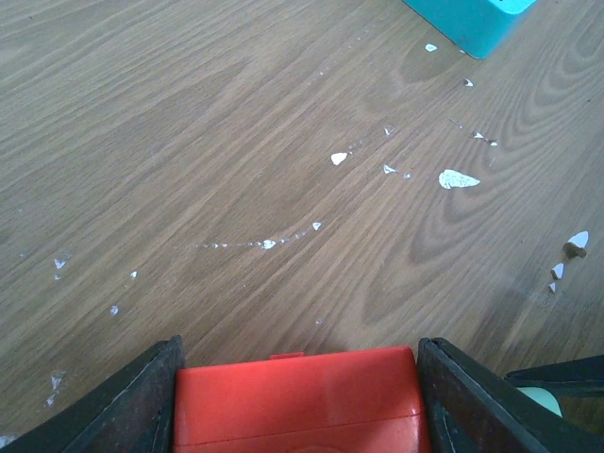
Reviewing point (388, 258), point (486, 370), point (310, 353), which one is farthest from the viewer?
point (388, 258)

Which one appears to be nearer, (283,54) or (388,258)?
(388,258)

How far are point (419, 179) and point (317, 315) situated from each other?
87 millimetres

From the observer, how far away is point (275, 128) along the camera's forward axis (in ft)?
0.60

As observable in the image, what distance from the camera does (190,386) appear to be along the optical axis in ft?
0.27

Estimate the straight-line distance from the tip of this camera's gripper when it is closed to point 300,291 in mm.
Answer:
61

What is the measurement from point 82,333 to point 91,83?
0.12m

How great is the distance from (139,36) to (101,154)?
0.07 m

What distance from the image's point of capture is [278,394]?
0.272 ft

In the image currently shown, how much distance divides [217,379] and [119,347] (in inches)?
2.84

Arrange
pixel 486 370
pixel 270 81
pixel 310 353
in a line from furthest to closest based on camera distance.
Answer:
pixel 270 81
pixel 310 353
pixel 486 370

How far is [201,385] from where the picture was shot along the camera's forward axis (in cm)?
8.2

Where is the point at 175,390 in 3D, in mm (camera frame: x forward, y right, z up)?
(90, -31, -39)

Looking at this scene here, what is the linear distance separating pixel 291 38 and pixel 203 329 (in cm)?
16.3

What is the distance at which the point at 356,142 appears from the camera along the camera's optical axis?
0.19 metres

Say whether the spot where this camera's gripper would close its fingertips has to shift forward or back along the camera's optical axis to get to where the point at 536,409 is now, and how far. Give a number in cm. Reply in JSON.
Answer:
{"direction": "back", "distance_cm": 3.8}

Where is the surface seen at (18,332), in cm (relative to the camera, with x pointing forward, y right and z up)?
(13.2, -10.2, -3.7)

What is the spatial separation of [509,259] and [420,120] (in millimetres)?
85

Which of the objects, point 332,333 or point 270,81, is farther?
point 270,81

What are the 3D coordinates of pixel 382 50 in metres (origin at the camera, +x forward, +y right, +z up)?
(0.216, 0.048, 0.106)

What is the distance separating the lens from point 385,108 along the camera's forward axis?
20.0cm

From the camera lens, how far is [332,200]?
17.4 cm

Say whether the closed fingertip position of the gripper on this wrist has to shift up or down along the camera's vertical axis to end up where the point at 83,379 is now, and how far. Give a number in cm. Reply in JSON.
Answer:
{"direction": "down", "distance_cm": 1.9}

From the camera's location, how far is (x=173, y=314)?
0.14m

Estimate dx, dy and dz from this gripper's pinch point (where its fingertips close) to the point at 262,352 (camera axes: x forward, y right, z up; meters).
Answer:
(0.049, -0.016, -0.013)

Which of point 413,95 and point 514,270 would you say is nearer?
point 514,270

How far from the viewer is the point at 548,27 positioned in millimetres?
253
